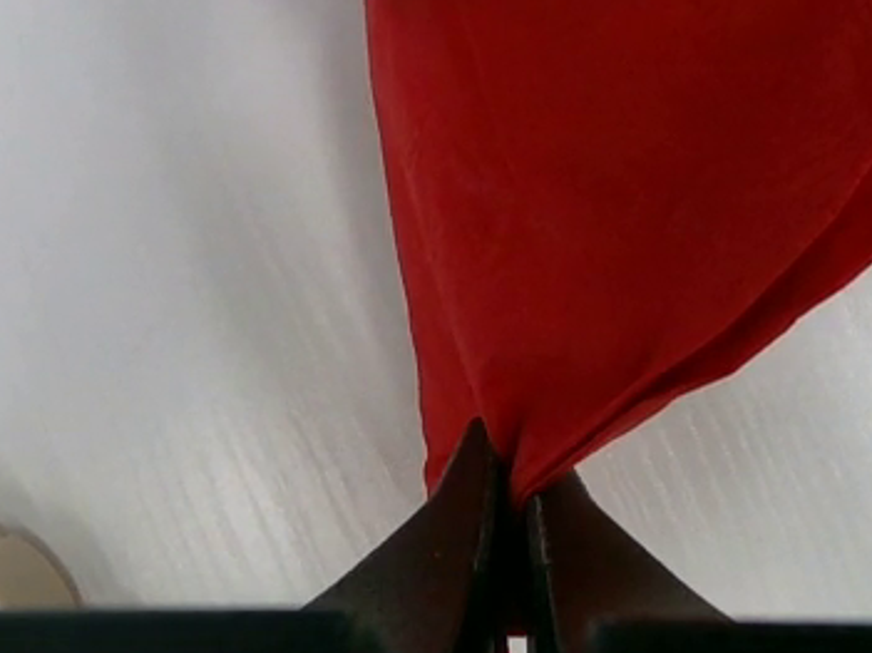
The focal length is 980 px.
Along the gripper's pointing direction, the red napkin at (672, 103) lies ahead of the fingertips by 18 millimetres.
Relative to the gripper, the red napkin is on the right.
